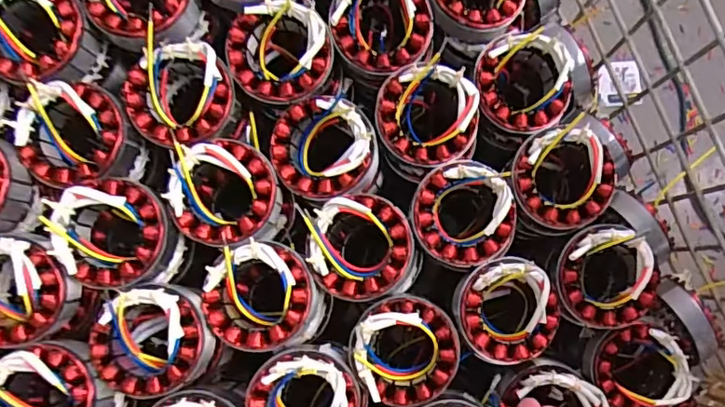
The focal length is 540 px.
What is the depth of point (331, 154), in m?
0.43
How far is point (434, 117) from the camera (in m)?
0.44
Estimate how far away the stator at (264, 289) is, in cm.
44.4
